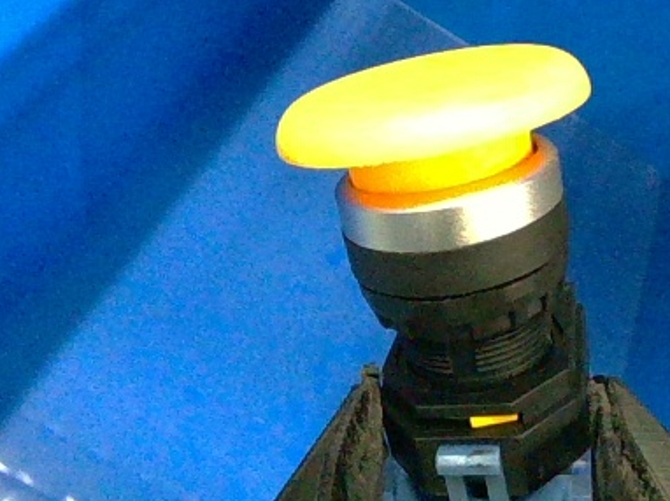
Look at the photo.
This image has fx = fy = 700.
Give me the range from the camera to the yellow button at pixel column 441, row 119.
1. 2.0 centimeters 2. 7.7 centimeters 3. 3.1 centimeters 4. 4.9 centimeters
2. 7.7 centimeters

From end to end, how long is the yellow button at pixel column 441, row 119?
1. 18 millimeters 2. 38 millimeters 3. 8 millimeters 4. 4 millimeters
2. 38 millimeters

